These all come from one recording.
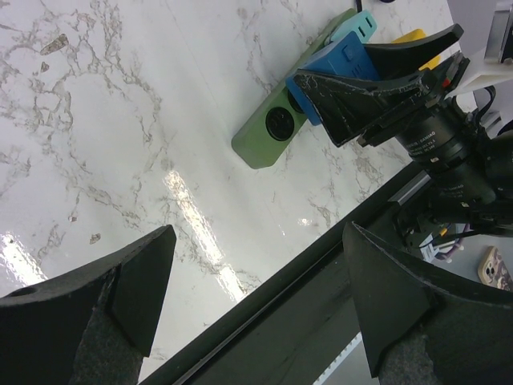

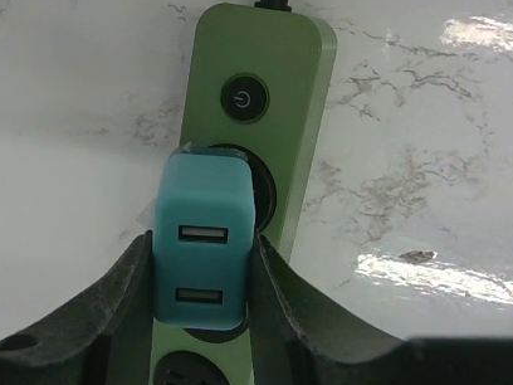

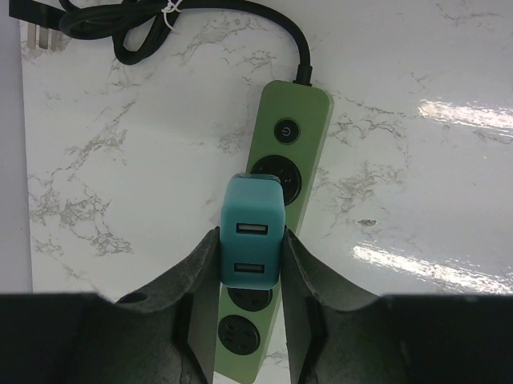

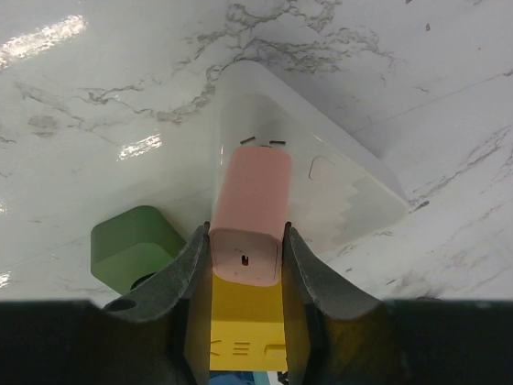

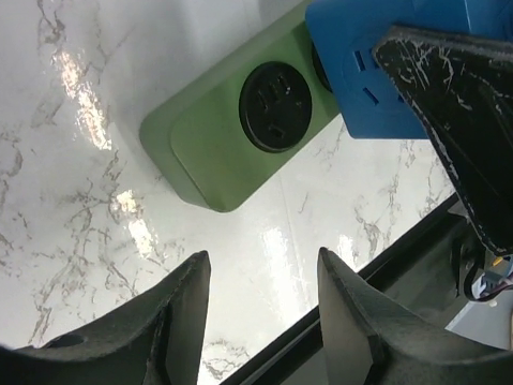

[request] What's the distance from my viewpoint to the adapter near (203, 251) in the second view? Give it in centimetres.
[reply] In camera coordinates, the adapter near (203, 251) in the second view has a depth of 12.7 cm.
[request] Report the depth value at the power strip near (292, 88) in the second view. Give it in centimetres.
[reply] Measured from the camera, the power strip near (292, 88) in the second view is 15.9 cm away.
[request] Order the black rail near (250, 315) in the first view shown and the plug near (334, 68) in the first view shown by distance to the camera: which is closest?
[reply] Of the plug near (334, 68) in the first view shown and the black rail near (250, 315) in the first view shown, the one nearer the lens is the plug.
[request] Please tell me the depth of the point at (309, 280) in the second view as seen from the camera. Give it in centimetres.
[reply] The point at (309, 280) in the second view lies at roughly 21.9 cm from the camera.
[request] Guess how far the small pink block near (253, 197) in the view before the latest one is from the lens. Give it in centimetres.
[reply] Seen from the camera, the small pink block near (253, 197) in the view before the latest one lies at a depth of 13.4 cm.
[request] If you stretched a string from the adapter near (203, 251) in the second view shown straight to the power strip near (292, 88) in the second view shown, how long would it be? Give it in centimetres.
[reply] In the real scene, the adapter near (203, 251) in the second view shown and the power strip near (292, 88) in the second view shown are separated by 6.4 cm, point to point.
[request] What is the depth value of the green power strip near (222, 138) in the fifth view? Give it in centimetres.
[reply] The depth of the green power strip near (222, 138) in the fifth view is 16.3 cm.
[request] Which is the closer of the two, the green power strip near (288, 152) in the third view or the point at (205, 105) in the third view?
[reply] Measured from the camera, the closer of the green power strip near (288, 152) in the third view and the point at (205, 105) in the third view is the green power strip near (288, 152) in the third view.
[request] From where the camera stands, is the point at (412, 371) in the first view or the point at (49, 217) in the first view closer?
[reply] From the camera's viewpoint, the closer of the point at (412, 371) in the first view and the point at (49, 217) in the first view is the point at (412, 371) in the first view.
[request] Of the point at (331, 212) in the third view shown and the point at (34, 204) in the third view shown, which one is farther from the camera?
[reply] Checking the point at (34, 204) in the third view shown against the point at (331, 212) in the third view shown, the farther from the camera turns out to be the point at (34, 204) in the third view shown.
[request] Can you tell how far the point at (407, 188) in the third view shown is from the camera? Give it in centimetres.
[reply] The point at (407, 188) in the third view shown has a depth from the camera of 22.0 cm.
